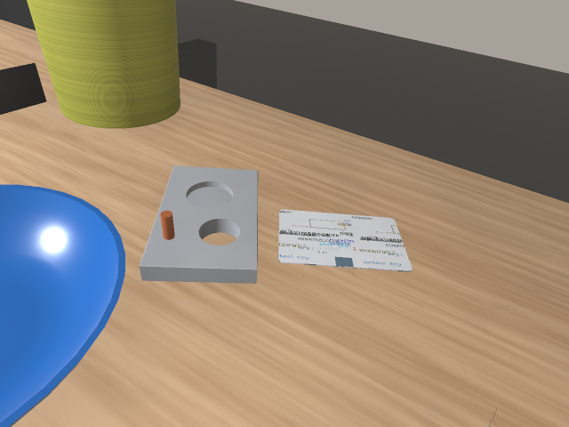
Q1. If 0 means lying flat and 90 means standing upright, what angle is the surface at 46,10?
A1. ~89 deg

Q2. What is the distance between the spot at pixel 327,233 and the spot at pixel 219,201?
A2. ~8 centimetres

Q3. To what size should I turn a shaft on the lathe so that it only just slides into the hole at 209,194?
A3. ~3 centimetres

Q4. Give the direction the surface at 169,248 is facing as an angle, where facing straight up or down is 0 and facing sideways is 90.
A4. ~0 deg

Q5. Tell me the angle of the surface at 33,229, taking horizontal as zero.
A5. ~43 deg

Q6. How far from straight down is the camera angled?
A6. ~52 deg

